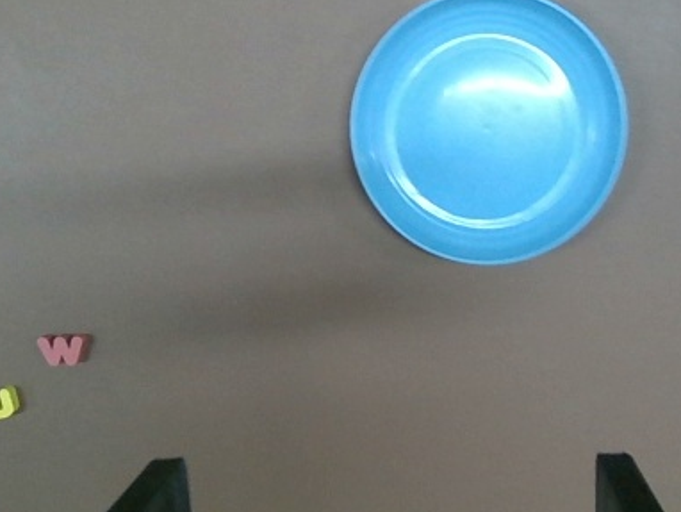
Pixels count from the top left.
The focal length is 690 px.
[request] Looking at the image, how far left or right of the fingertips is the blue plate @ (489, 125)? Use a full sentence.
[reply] Laterally, the blue plate @ (489, 125) lies away from the gripper tips by 0.050 m to the right.
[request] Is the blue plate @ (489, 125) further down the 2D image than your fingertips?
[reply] No.
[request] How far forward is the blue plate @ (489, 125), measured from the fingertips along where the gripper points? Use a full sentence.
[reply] Projected onto the approach axis, the distance from the fingertips to the blue plate @ (489, 125) comes to 0.358 m.
